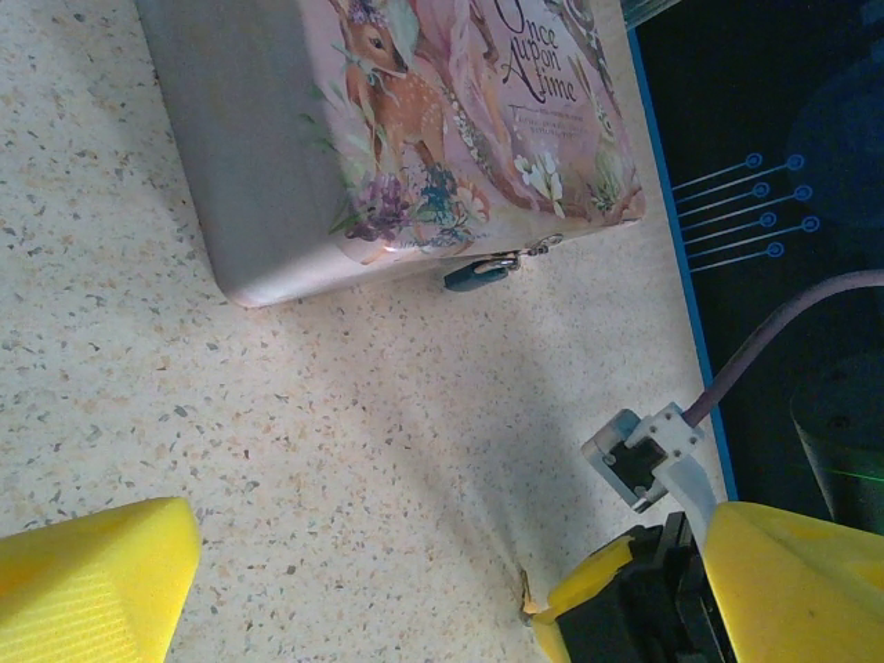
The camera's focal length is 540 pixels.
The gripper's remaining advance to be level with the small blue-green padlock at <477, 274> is eighteen centimetres.
